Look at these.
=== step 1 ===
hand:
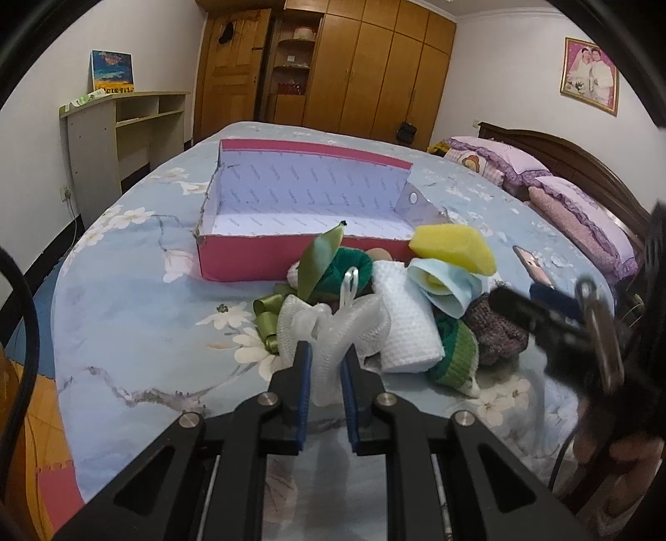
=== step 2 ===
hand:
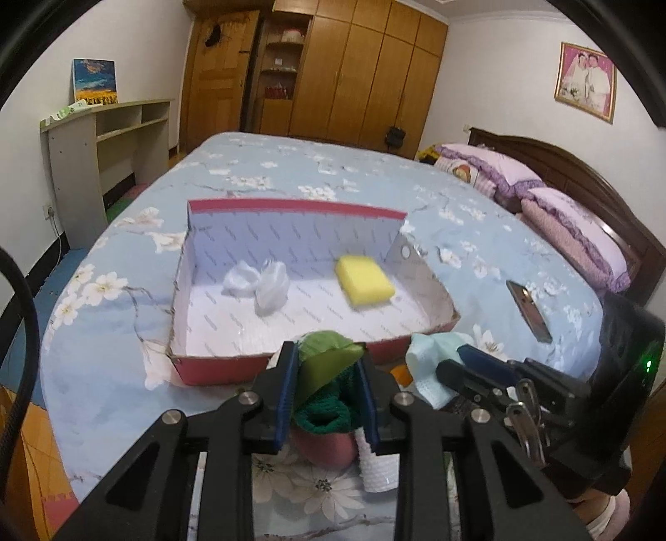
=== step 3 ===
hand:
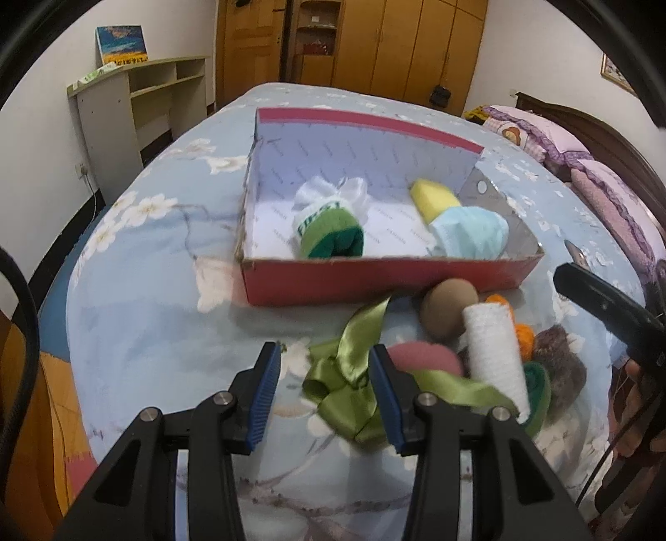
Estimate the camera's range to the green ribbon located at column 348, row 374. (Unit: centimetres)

roughly 13.9 cm

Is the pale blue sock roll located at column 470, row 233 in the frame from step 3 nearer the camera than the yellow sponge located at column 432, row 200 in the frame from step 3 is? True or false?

true

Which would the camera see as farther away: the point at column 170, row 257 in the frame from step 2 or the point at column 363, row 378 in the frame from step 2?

the point at column 170, row 257 in the frame from step 2

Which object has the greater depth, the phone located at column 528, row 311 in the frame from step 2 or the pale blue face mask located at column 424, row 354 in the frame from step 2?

the phone

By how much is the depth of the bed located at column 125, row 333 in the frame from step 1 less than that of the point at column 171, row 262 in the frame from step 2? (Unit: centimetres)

13.8 cm

